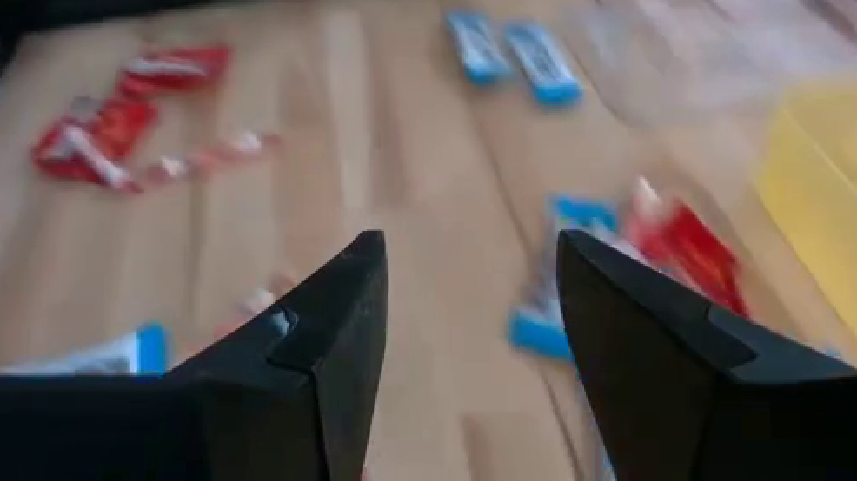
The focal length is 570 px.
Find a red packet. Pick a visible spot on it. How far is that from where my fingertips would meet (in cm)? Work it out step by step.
Where the fingertips would meet: at (486, 261), depth ~ 10.9 cm
Red packet: at (176, 70), depth ~ 44.7 cm
Forward = object depth - fingertip depth = 44.7 - 10.9 = 33.8 cm
Right of the fingertips ~ -21.2 cm
Down from the fingertips ~ -9.3 cm
Distance = sqrt(forward**2 + right**2 + down**2) = sqrt(33.8**2 + (-21.2)**2 + (-9.3)**2) = 41.0 cm
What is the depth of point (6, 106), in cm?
44.3
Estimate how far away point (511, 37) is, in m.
0.45
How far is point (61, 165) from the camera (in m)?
0.39
